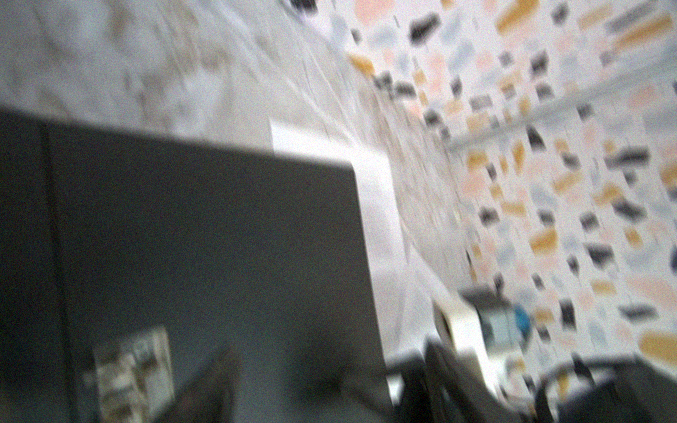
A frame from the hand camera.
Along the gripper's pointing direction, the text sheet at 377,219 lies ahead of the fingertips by 21.9 centimetres.
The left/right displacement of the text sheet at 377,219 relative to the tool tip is 6.1 centimetres to the right.
